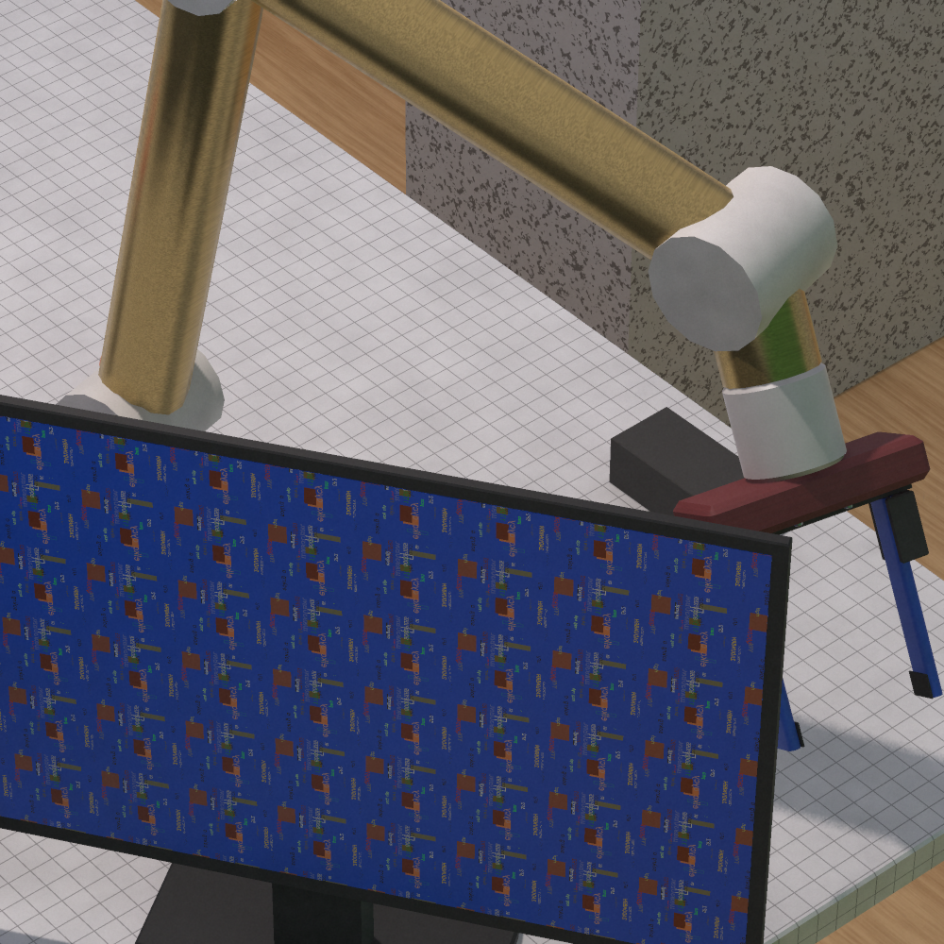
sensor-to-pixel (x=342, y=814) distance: 243cm
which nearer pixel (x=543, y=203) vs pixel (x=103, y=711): Pixel (x=103, y=711)
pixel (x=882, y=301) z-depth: 423cm
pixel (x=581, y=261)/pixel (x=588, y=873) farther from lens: Pixel (x=581, y=261)
